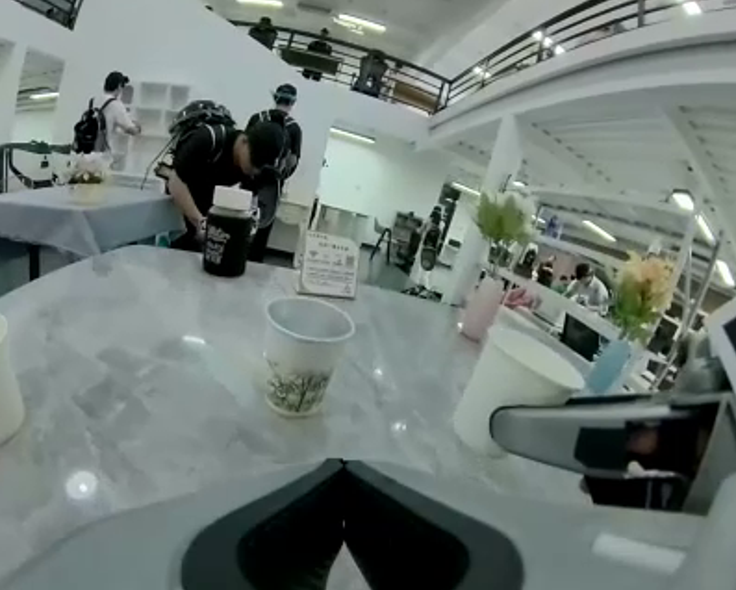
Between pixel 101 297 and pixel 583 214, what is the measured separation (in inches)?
133.30

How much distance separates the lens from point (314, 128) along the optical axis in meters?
3.173

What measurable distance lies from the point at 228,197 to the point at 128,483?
0.448 meters

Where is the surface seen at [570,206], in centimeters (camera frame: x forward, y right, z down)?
(241.6, 196.5, -88.5)

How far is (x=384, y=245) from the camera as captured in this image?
5.243 metres

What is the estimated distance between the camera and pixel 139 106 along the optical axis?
2.362 m

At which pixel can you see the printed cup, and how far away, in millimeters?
(306, 351), 195 millimeters

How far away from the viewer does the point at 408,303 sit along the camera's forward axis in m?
0.647

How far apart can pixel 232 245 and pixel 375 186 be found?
5077mm

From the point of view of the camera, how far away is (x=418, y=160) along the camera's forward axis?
510.3 cm

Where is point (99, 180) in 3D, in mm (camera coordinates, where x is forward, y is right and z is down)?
(731, -954, -444)

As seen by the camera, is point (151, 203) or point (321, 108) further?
point (321, 108)

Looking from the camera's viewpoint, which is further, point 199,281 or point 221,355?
point 199,281

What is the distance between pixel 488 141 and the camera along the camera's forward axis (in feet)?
12.711

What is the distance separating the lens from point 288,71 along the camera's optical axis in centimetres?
283.6

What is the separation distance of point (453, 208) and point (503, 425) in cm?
523.4

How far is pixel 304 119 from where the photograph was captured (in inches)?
121.88

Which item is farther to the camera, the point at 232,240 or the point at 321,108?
the point at 321,108
